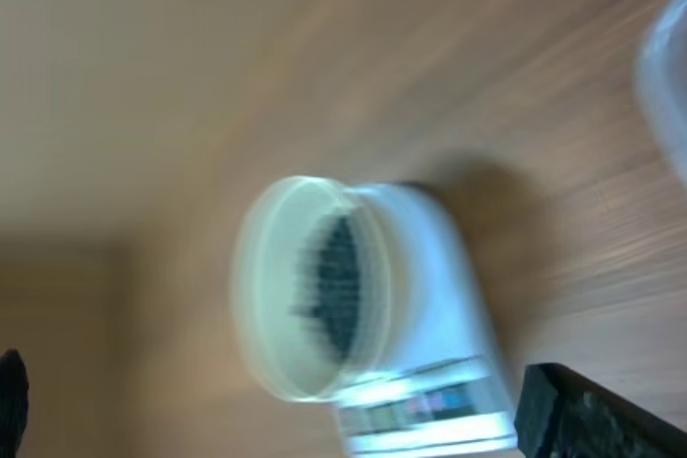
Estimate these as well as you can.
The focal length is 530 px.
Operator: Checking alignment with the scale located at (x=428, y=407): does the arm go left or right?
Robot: right
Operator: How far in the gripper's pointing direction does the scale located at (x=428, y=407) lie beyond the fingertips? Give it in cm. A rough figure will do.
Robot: 22 centimeters
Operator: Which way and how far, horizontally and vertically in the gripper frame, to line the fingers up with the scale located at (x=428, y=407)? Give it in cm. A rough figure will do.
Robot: right 11 centimeters / down 24 centimeters
